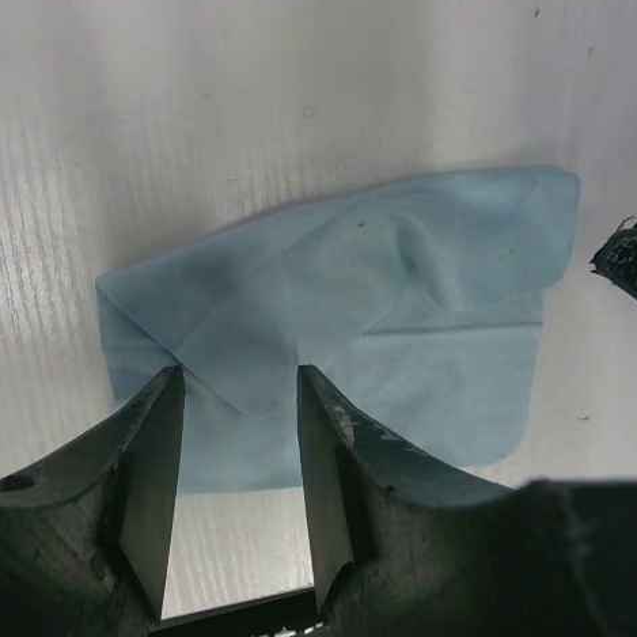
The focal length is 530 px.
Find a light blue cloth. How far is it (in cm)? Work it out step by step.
Position in the image: (405, 287)
Edges: (108, 360), (541, 310)
Span in the image = √((541 - 108)² + (360 - 310)²) = 436 px
Physical span ≈ 13.3 cm
Distance from the camera = focal length × physical span / span in the image = 530 × 13.3 / 436 = 16.2 cm
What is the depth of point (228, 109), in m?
0.14
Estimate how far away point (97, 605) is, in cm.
6.5
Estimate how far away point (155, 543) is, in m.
0.10
